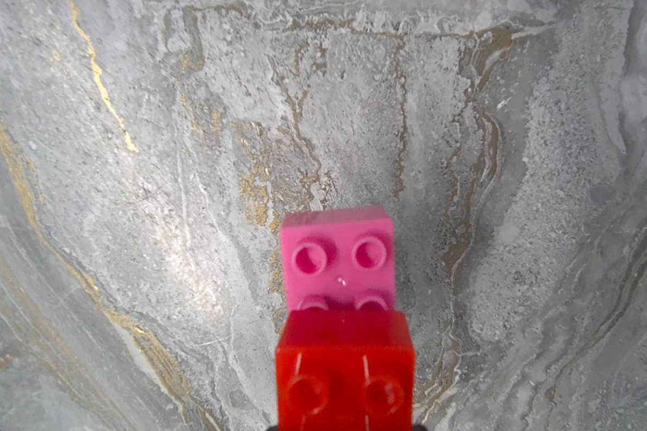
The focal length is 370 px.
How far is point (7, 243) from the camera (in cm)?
18.3
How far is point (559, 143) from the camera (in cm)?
20.3
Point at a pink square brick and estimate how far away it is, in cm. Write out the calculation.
Pixel: (338, 245)
Opposite edges: (282, 261), (393, 257)
Span in pixels = √((393 − 282)² + (261 − 257)²) = 111 px
True span ≈ 2.9 cm
Depth = focal length × true span ÷ span in pixels = 370 × 2.9 ÷ 111 = 9.7 cm
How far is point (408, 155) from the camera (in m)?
0.195
